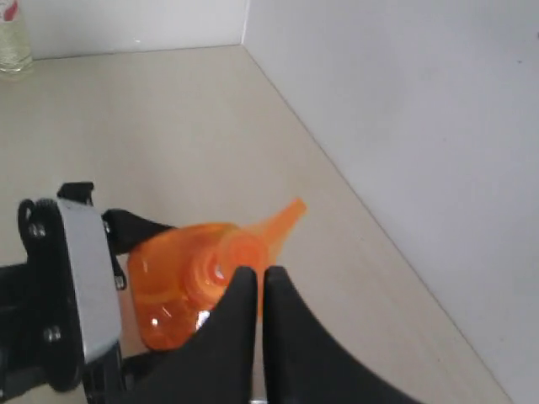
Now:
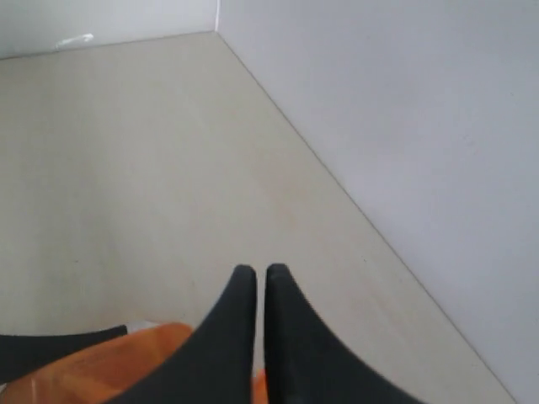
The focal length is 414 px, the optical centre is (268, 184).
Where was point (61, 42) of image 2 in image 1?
[116, 45]
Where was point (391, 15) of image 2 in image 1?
[388, 40]
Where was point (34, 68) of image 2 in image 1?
[95, 66]
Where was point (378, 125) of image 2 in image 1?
[375, 125]
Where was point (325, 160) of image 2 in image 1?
[331, 154]
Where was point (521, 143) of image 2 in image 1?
[476, 138]
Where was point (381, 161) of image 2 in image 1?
[376, 154]
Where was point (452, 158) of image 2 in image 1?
[429, 151]
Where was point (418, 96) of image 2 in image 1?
[405, 102]
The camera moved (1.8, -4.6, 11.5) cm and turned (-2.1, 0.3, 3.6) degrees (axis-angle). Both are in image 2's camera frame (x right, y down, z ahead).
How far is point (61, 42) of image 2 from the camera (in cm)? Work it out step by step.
In image 1: (116, 45)
Lens distortion: small
With the camera's turn undone = (116, 45) rotated by (2.1, -0.3, -3.6) degrees = (103, 38)
Shift in x = 103 - 61 = 42 px
Pixels from centre = 103 - 268 = -165 px
Depth = (focal length · move right - pixels from centre · move ahead) / shift = (414 · 1.8 - (-165) · 11.5) / 42 = (745.2 - (-1897.5)) / 42 = 2642.7 / 42 = 62.9 cm
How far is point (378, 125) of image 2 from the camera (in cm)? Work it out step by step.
In image 1: (375, 125)
Lens distortion: small
With the camera's turn undone = (375, 125) rotated by (2.1, -0.3, -3.6) degrees = (369, 103)
Shift in y = 103 - 125 = -22 px
Pixels from centre = 103 - 184 = -81 px
Depth = (focal length · move down - pixels from centre · move ahead) / shift = (414 · (-4.6) - (-81) · 11.5) / (-22) = (-1904.4 - (-931.5)) / (-22) = -972.9 / (-22) = 44.2 cm
